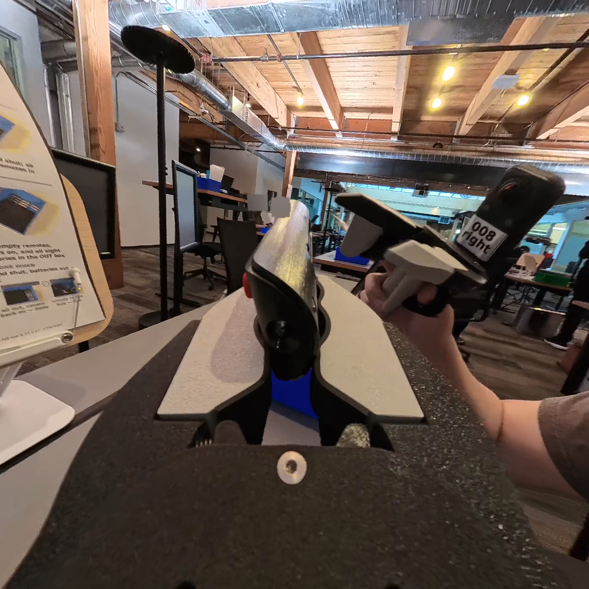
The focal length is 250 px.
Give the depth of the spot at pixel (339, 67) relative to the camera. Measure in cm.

Roughly 389.4cm.

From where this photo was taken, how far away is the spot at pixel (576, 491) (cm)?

27.1cm, roughly.

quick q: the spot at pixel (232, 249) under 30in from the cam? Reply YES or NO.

NO

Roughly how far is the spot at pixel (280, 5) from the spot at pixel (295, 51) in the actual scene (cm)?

About 223.7cm, straight-line.

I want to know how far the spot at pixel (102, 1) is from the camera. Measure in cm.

Estimated at 207.0cm.

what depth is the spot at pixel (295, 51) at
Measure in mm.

About 3693mm from the camera.

